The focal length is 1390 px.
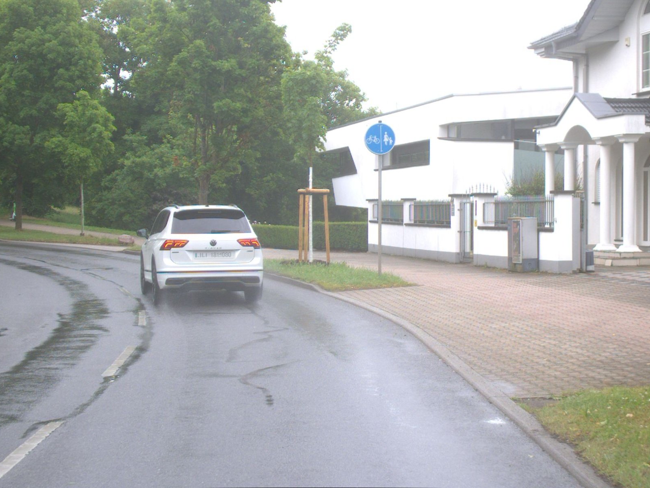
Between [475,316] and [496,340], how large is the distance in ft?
8.70

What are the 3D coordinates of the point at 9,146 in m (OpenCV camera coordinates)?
(-13.41, -4.13, 59.05)

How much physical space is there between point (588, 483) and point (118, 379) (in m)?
6.00

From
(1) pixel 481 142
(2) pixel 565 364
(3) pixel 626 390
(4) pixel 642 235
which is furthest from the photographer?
(1) pixel 481 142

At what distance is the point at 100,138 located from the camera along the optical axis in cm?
5694

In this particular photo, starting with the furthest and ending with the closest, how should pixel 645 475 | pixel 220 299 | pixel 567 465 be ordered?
1. pixel 220 299
2. pixel 567 465
3. pixel 645 475

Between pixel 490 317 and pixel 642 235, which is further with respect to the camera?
pixel 642 235

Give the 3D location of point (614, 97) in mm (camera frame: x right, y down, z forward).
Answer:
(7232, -3641, 34891)

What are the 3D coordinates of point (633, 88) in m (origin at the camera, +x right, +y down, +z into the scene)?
(8.35, -4.17, 37.72)

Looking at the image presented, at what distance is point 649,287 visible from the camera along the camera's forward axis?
21800 millimetres

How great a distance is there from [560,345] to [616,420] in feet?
17.2

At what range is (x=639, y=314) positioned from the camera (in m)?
17.5

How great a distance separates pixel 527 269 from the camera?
2843 centimetres

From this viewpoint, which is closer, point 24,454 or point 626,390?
point 24,454

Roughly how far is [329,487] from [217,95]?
33205 mm

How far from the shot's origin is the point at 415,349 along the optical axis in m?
15.0

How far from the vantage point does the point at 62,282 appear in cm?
2791

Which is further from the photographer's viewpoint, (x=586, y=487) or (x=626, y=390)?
(x=626, y=390)

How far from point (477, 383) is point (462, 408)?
164 centimetres

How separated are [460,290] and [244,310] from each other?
140 inches

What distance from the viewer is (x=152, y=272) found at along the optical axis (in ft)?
72.0

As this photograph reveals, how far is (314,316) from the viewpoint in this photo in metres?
19.4

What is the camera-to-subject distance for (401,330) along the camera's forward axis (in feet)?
56.2
